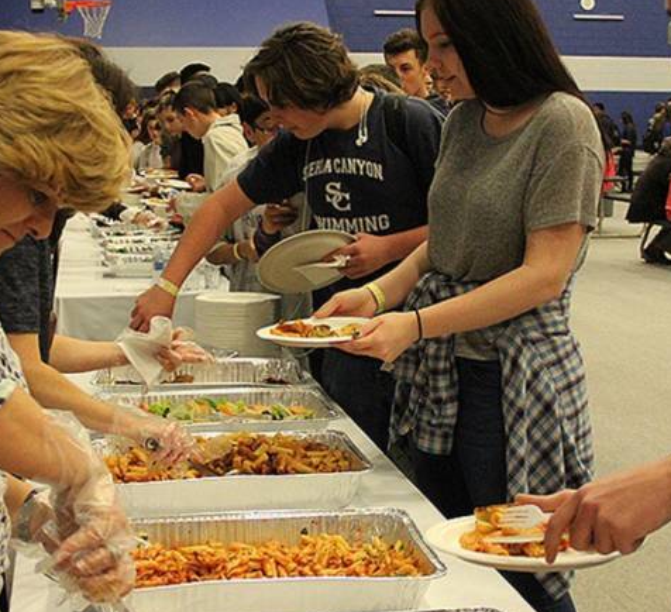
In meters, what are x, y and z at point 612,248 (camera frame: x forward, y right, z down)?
(10.84, 2.71, -0.56)

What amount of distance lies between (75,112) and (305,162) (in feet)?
5.49

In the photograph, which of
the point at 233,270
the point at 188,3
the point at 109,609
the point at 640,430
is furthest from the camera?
the point at 188,3

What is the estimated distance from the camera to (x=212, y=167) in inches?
191

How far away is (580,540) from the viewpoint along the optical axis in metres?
1.10

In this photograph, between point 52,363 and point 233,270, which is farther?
point 233,270

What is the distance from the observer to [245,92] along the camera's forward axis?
396 cm

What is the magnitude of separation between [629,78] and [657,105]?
21.9 inches

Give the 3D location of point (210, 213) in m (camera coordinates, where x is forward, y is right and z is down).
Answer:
(2.95, -0.33, -0.25)

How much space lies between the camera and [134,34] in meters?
11.5

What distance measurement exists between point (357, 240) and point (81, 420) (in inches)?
33.9

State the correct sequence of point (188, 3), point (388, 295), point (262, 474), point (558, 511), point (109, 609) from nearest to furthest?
point (558, 511)
point (109, 609)
point (262, 474)
point (388, 295)
point (188, 3)

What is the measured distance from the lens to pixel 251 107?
381cm

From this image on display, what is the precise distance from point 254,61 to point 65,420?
4.96 ft

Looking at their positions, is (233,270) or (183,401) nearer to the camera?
(183,401)

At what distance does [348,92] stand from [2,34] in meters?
1.45

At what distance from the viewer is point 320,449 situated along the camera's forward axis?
2.11 m

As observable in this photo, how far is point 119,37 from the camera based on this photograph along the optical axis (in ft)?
37.7

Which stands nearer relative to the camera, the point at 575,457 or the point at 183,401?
the point at 575,457

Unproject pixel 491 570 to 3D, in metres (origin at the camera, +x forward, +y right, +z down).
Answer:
(1.68, 0.23, 0.40)

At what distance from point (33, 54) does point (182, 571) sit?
0.79 metres

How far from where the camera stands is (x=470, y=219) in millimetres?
2038

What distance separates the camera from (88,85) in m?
1.13
